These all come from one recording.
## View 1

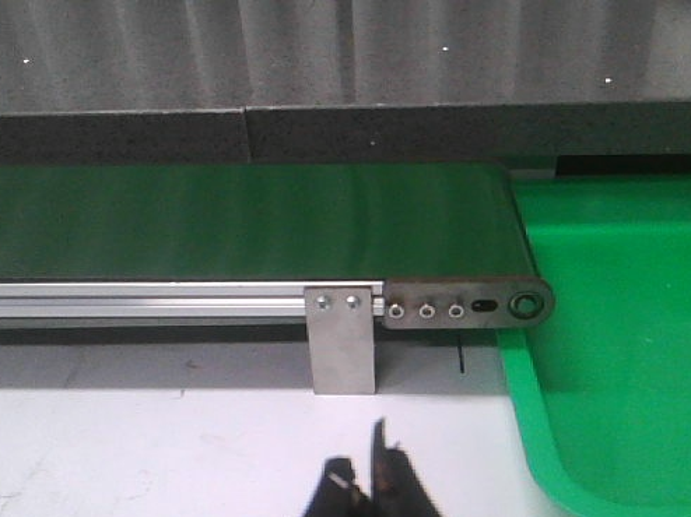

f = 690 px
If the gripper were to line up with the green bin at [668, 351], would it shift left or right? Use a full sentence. In this image, the green bin at [668, 351] sits on the gripper's right.
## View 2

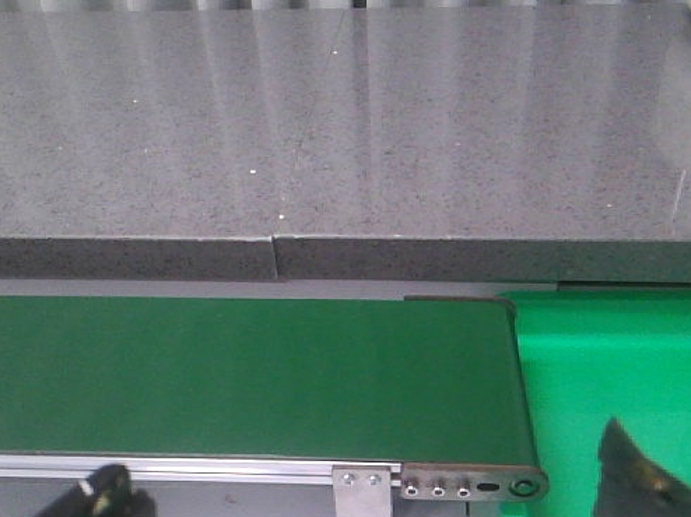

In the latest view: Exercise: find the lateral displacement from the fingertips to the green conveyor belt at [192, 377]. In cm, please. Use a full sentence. Relative to the jaws, the side-to-side position of the green conveyor belt at [192, 377] is 11.0 cm left.
